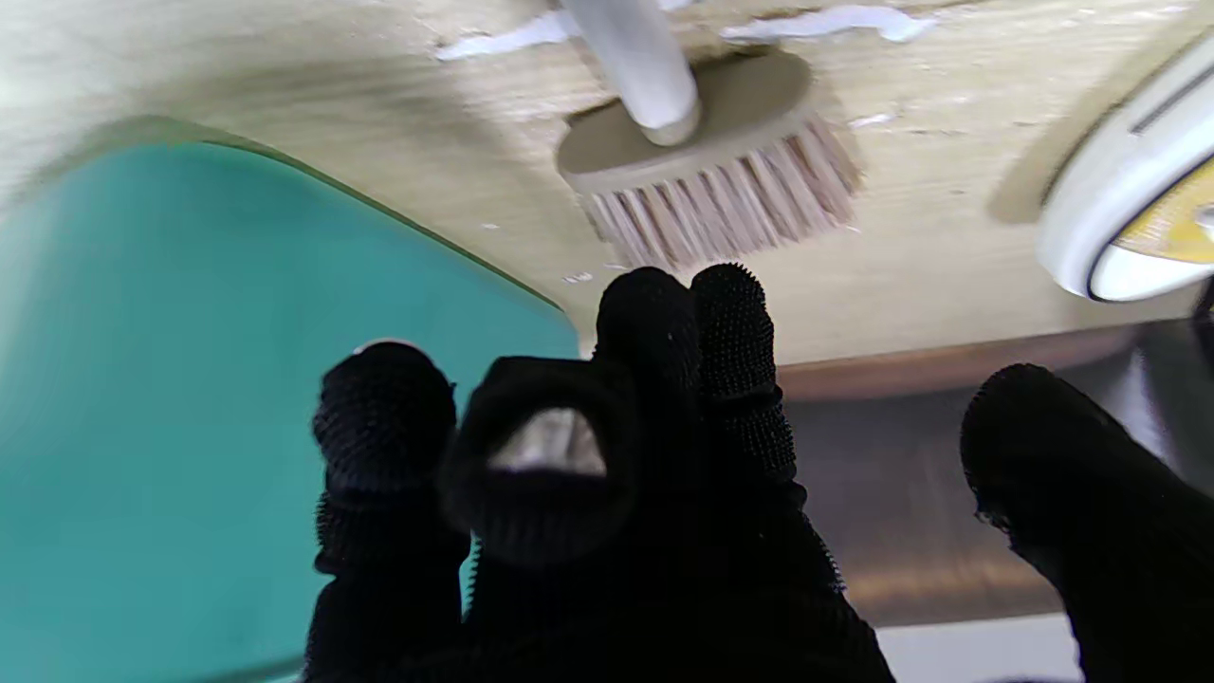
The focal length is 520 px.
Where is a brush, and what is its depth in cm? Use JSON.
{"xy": [706, 161], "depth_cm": 14.2}
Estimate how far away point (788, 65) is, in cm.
13.7
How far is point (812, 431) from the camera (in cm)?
46.0
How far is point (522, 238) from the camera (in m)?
0.219
